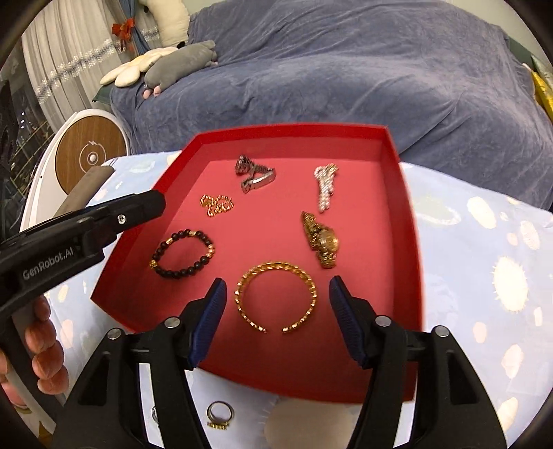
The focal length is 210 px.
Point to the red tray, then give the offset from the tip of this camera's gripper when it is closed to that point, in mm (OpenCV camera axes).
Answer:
(410, 221), offset (88, -39, -7)

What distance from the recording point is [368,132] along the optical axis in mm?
201

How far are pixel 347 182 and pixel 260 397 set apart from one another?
0.701 ft

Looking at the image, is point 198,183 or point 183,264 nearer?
point 183,264

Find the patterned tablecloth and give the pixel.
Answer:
[484,276]

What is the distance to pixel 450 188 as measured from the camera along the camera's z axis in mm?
187

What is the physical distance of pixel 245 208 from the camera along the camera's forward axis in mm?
222

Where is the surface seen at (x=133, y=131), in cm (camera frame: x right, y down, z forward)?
(-78.2, -50.5, 88.6)

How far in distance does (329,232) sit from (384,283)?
0.201ft

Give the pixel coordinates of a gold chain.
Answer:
(216, 203)

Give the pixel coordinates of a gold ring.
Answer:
[218, 414]

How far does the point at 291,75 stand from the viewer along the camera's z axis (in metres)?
0.558

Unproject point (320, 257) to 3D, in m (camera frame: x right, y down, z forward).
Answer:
(0.035, 0.026, 0.166)

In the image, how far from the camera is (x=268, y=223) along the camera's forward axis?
8.00 inches

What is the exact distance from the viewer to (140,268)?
0.186m

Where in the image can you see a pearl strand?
(323, 186)

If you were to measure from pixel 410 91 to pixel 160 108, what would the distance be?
980 millimetres

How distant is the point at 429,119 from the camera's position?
0.447m

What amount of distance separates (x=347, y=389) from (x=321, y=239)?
115 mm

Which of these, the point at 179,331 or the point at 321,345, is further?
the point at 321,345

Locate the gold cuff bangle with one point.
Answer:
(276, 296)

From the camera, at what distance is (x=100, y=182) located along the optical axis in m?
0.344

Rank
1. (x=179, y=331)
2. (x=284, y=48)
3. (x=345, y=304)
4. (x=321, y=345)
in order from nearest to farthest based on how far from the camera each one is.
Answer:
(x=179, y=331) → (x=345, y=304) → (x=321, y=345) → (x=284, y=48)
